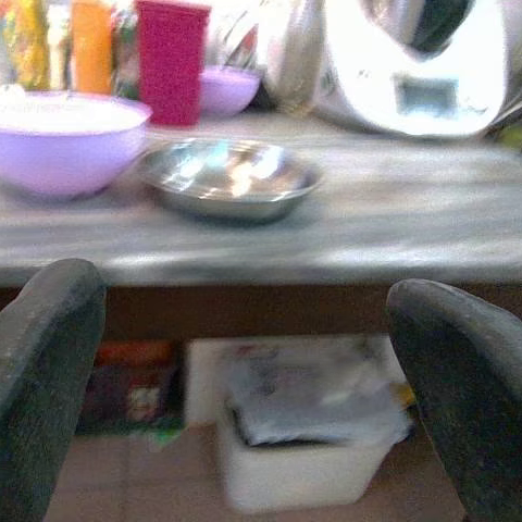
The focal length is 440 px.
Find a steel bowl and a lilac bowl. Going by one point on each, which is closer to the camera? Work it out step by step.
Steel bowl: at (213, 178), depth ≈ 41.2 cm
Lilac bowl: at (57, 146), depth ≈ 30.7 cm
Comparison: 30.7 < 41.2
Closer to the camera: lilac bowl
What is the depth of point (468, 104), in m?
0.689
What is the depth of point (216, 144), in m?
0.428
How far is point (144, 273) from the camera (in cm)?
29.0
